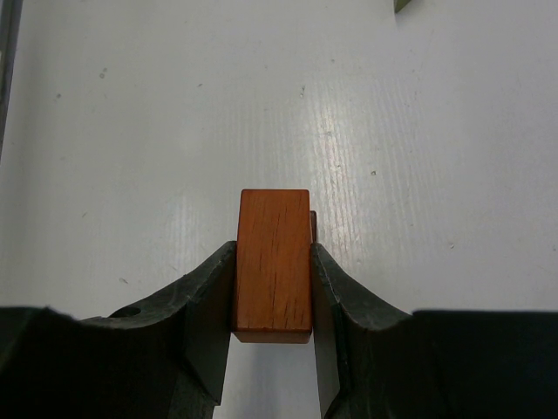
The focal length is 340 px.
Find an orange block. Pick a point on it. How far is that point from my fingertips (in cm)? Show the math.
Where the fingertips would meet: at (273, 251), depth ≈ 14.9 cm
Orange block: at (273, 262), depth ≈ 13.3 cm
Ahead = object depth - fingertip depth = 13.3 - 14.9 = -1.6 cm
Right of the fingertips ≈ 0.1 cm
Down from the fingertips ≈ 0.2 cm
Distance = sqrt(ahead^2 + right^2 + down^2) = sqrt((-1.6)^2 + 0.1^2 + 0.2^2) = 1.6 cm
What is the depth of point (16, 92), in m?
0.277
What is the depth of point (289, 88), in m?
0.243
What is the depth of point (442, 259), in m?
0.203
